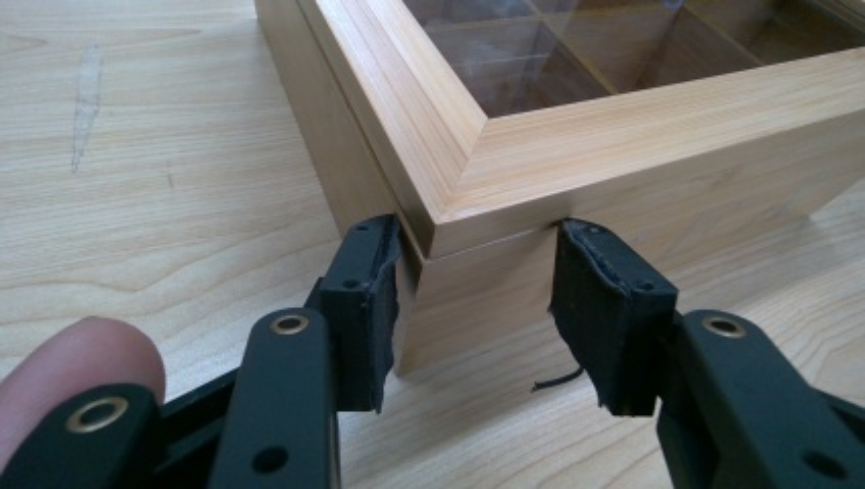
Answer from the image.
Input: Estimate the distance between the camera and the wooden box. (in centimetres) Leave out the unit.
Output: 12.0
